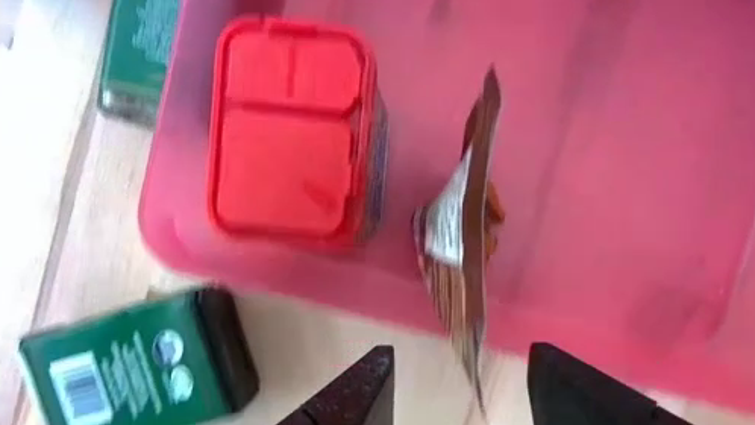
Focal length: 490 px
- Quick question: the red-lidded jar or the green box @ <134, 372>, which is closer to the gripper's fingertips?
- The red-lidded jar.
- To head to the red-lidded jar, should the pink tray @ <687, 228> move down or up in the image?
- Up.
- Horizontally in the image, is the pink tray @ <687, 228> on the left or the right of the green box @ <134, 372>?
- Right.
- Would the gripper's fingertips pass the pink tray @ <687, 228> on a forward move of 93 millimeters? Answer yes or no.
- No.
